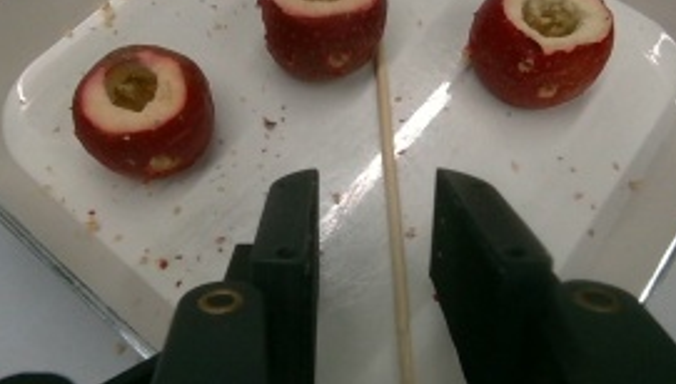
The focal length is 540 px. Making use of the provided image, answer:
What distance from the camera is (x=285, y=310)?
7.1 cm

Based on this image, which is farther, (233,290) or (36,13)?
(36,13)

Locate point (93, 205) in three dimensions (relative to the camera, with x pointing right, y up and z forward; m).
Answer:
(-0.055, -0.003, 0.118)

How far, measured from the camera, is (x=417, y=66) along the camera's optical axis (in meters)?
0.136

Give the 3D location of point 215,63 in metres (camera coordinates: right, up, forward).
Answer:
(-0.031, 0.032, 0.134)

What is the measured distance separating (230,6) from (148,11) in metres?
0.022

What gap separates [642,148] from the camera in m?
0.130

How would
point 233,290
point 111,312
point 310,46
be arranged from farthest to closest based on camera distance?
point 310,46, point 111,312, point 233,290

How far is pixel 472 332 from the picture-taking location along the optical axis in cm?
7.6

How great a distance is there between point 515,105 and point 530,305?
77mm

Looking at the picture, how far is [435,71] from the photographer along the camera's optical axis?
0.135 metres

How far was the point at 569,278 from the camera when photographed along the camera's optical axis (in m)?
0.117

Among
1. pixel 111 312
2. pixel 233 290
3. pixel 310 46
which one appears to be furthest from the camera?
pixel 310 46

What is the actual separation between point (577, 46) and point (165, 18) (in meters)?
0.100

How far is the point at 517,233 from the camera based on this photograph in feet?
0.242

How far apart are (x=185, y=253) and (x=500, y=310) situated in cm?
7.1

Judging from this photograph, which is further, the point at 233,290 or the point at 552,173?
the point at 552,173

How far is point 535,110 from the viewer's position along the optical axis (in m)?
0.132

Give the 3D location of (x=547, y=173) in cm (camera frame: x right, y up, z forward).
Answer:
(4.8, 0.4, 12.6)

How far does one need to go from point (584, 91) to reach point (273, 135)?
74 millimetres

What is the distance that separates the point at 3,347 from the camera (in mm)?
109
